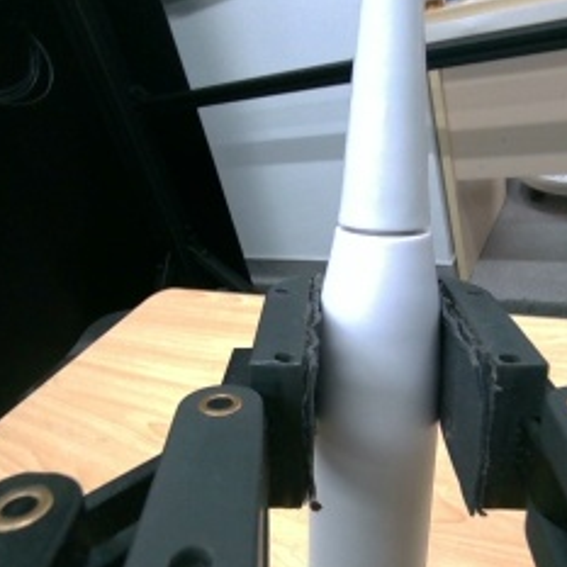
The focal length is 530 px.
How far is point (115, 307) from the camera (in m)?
1.427
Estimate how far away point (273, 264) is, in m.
1.752
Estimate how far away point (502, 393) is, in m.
0.074
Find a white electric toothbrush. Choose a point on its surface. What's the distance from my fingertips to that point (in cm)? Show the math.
Where the fingertips would meet: at (371, 317), depth ≈ 11.2 cm
White electric toothbrush: at (378, 339), depth ≈ 9.0 cm
Forward = object depth − fingertip depth = 9.0 − 11.2 = -2.2 cm
Right of the fingertips ≈ -0.1 cm
Down from the fingertips ≈ 0.2 cm
Straight-line distance = √(forward² + right² + down²) = √((-2.2)² + (-0.1)² + 0.2²) = 2.2 cm
